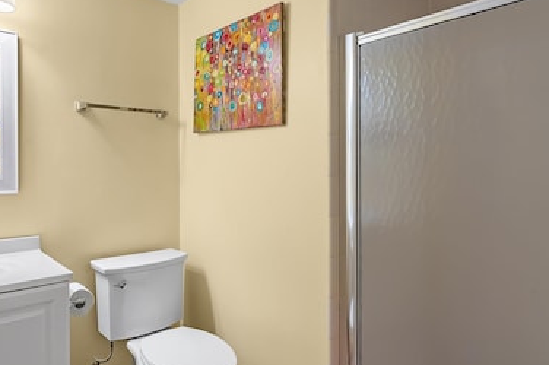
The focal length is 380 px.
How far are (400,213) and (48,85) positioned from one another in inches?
63.2

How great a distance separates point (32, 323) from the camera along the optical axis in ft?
4.07

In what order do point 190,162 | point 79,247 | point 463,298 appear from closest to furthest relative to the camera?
point 463,298
point 79,247
point 190,162

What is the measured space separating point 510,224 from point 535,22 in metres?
0.52

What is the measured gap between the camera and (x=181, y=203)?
2218 millimetres

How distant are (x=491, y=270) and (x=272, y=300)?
89 centimetres

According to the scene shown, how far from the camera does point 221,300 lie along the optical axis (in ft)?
6.69

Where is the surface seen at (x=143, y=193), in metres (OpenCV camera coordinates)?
(-0.75, 0.06, 2.05)

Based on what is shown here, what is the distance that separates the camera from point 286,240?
1.72m

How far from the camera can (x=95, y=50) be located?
1.76m

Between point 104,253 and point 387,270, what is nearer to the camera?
point 387,270

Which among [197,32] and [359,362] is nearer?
[359,362]

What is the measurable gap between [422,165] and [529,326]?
1.54 feet

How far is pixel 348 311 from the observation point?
5.05ft

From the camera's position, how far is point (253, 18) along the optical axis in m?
1.71

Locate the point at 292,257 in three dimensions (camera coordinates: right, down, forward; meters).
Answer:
(0.06, 0.31, 1.70)

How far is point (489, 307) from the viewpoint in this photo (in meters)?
1.21

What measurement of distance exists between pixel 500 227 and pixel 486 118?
29cm

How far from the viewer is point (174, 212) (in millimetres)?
2206

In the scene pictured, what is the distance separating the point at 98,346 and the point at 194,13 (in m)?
1.87

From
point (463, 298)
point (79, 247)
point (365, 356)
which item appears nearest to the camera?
point (463, 298)

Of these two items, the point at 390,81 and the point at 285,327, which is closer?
the point at 390,81

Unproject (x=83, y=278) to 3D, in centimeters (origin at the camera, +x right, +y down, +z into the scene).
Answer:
(-96, 48, 180)
